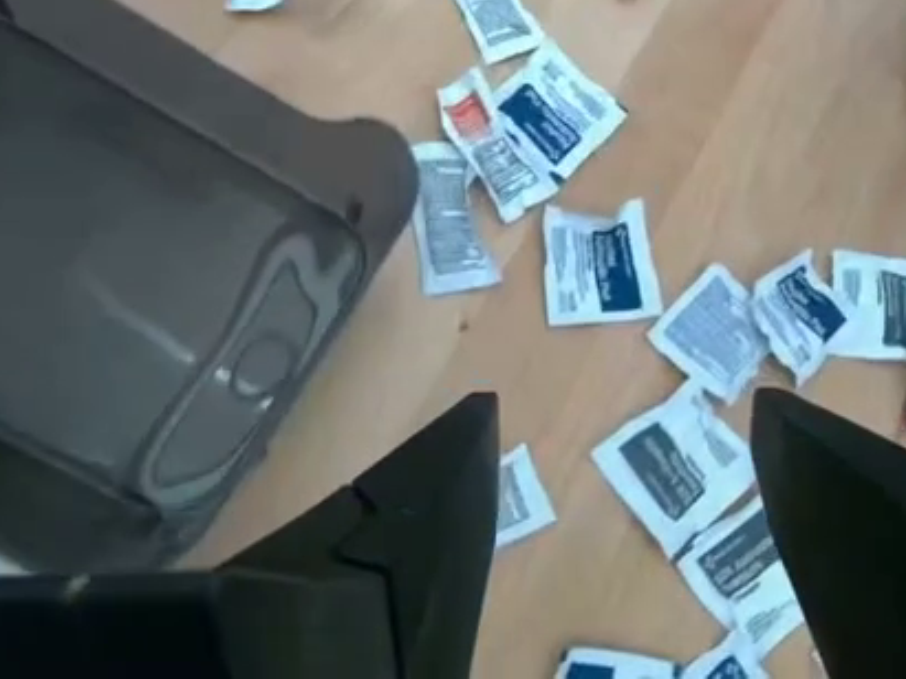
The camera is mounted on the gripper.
forward end effector travel left to the blue label seen at (527, 109): 21.6 centimetres
fingertip-to-blue label seen at (527, 109) lateral offset: left by 2.3 centimetres
the white packet seen at (508, 31) left or right of hand: left
the white packet seen at (508, 31) along-axis offset from the fingertips: 23.4 centimetres
